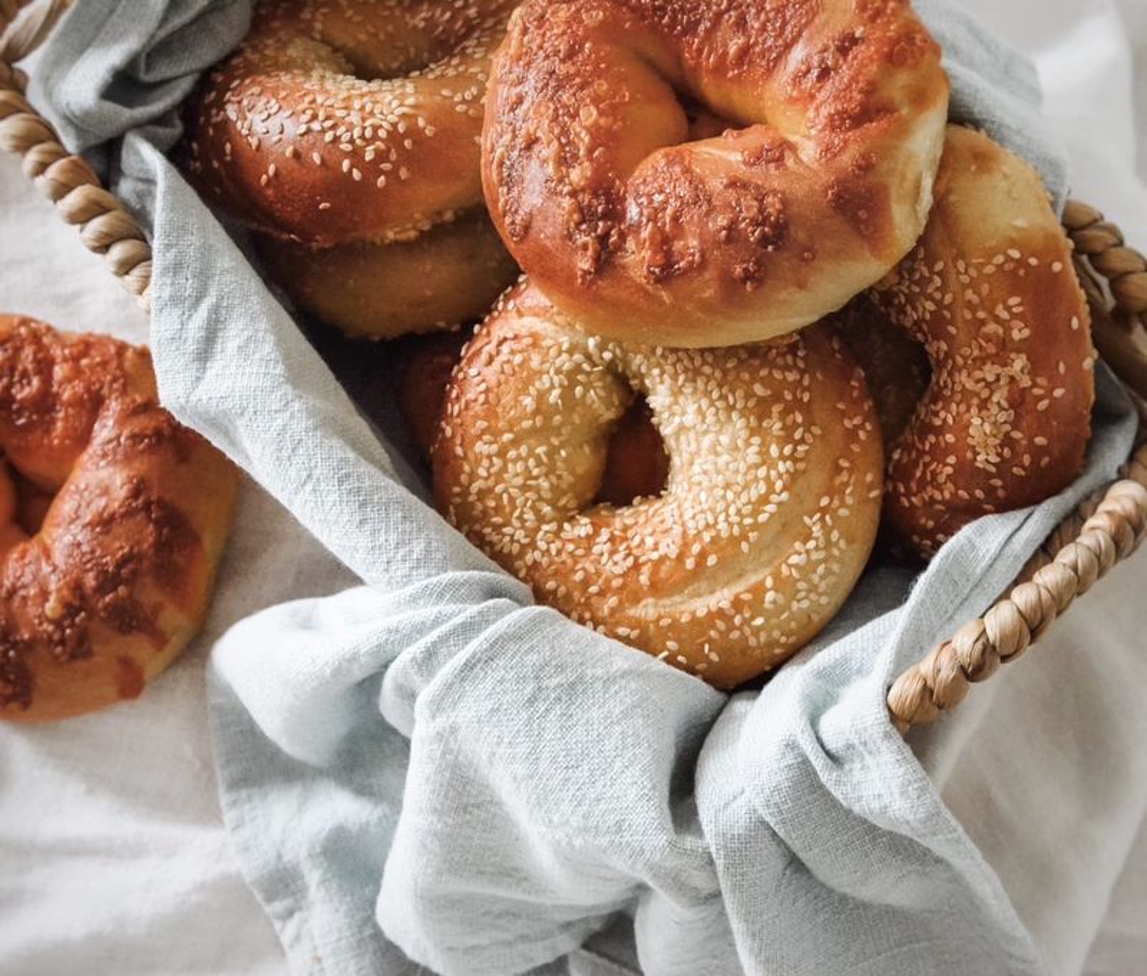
[INFO] the sesame seed bagel at (714, 505) major axis length: 10.5 cm.
[INFO] the sesame seed bagel at (714, 505) distance to camera: 44.5 cm.
